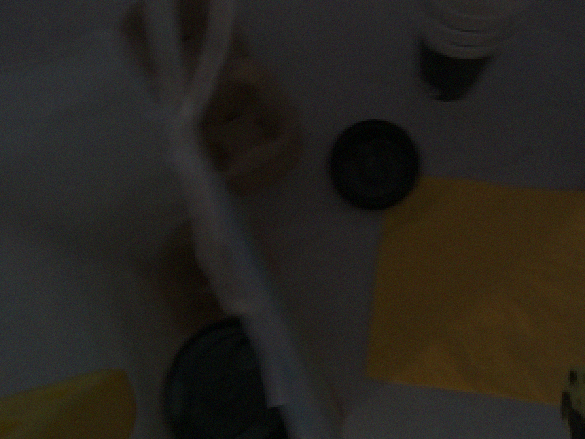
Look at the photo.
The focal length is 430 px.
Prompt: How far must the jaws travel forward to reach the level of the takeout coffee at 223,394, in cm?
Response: 11.2 centimeters

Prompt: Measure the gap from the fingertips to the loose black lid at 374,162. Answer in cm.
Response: 35.2 centimeters

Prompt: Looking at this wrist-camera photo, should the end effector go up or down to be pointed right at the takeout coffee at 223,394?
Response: Down

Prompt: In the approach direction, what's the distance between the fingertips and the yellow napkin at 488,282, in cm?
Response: 27.0 centimeters

